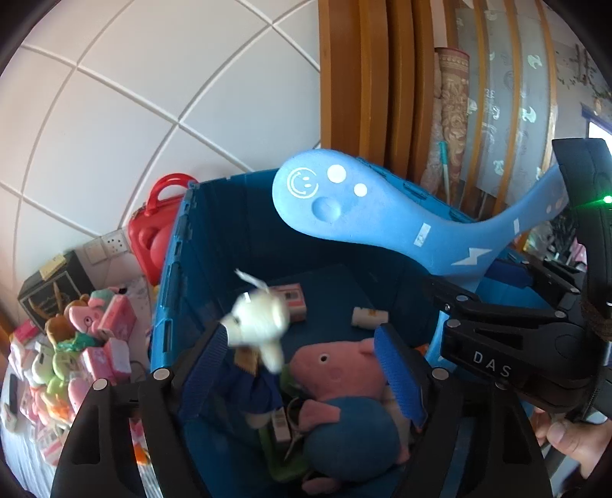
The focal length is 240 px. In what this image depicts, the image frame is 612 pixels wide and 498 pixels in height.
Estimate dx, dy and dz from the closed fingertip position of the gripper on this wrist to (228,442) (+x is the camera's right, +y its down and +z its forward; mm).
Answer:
(-59, 113, 13)

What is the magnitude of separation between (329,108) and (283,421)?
2.374 feet

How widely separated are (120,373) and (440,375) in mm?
499

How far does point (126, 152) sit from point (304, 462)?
2.531 ft

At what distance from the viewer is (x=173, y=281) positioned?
0.19m

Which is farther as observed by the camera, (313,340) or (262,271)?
(262,271)

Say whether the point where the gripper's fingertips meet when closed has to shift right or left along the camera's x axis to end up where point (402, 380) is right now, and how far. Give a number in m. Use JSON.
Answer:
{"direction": "right", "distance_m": 0.038}

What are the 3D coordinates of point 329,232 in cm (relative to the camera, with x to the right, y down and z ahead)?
(1.6, -1.6, 13.5)

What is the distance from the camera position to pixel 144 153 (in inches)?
19.47

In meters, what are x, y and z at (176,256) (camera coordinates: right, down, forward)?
(-0.126, -0.005, 0.215)

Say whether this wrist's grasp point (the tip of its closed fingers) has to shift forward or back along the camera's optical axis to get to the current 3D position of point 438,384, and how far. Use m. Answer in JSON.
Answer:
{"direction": "back", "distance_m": 0.069}

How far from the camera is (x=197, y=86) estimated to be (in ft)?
1.52

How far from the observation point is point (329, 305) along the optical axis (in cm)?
54.7

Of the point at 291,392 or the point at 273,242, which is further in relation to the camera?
the point at 273,242

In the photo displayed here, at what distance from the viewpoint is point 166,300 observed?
167mm

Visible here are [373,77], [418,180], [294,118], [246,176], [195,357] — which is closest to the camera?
[195,357]

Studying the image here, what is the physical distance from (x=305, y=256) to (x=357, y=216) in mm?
486

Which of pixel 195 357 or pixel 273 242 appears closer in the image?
pixel 195 357

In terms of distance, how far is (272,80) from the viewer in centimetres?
54.6

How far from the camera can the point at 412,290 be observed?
1.321 ft

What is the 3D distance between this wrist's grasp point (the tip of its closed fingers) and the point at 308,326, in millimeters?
386

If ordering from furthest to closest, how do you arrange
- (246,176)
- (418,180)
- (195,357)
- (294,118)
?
(418,180) > (294,118) > (246,176) > (195,357)

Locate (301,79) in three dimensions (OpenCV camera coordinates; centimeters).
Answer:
(0.2, -56.7, 57.8)

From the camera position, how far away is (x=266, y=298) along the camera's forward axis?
0.460 feet

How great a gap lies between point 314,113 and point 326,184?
702mm

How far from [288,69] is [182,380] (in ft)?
2.57

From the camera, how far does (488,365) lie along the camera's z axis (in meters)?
0.07
